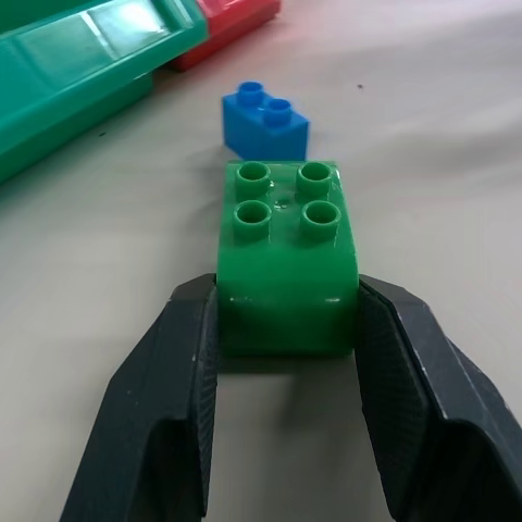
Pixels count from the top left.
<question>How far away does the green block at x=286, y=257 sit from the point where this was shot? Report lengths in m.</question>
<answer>Approx. 0.097 m.</answer>
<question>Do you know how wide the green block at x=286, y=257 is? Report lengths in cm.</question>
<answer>Approx. 3.2 cm.</answer>
